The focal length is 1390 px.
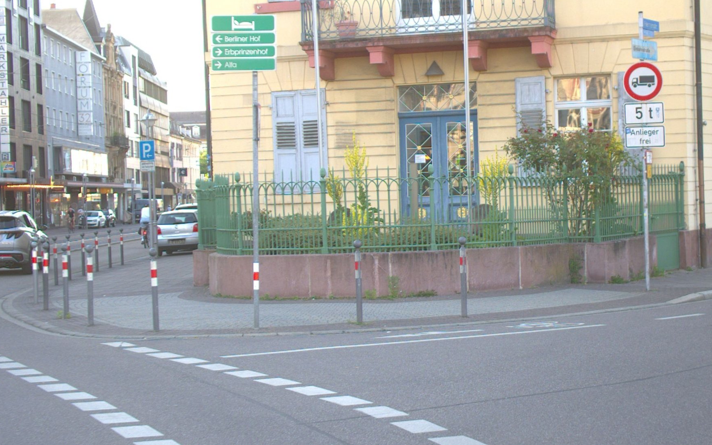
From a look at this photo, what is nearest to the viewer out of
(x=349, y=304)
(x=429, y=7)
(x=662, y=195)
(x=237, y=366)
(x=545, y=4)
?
(x=237, y=366)

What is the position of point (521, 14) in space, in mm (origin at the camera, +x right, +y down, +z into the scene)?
(3114, -3891, 26160)

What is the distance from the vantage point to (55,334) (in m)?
16.4

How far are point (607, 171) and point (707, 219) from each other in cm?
401

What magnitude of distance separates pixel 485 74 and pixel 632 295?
25.3ft

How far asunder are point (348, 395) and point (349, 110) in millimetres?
17008

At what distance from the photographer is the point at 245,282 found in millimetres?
20907

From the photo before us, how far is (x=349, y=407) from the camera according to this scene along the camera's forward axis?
1000 cm

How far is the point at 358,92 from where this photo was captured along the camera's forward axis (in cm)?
2722

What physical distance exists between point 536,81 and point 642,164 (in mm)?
2497

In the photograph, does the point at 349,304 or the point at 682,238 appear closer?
the point at 349,304

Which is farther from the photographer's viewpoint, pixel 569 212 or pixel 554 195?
pixel 554 195

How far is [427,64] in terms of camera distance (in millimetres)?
26765

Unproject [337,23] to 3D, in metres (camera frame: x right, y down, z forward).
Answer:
(-0.36, -3.87, 27.31)

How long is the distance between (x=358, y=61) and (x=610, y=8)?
4.95 m

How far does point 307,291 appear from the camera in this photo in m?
20.2

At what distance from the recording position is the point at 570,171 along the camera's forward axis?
879 inches

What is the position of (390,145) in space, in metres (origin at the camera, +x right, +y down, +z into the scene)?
(0.67, -1.49, 27.03)

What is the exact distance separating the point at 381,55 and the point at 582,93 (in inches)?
205

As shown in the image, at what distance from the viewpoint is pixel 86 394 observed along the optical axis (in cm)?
1084

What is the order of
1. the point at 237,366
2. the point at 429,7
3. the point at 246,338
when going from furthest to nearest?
1. the point at 429,7
2. the point at 246,338
3. the point at 237,366

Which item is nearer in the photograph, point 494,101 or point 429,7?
point 494,101

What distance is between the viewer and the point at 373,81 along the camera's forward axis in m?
27.1
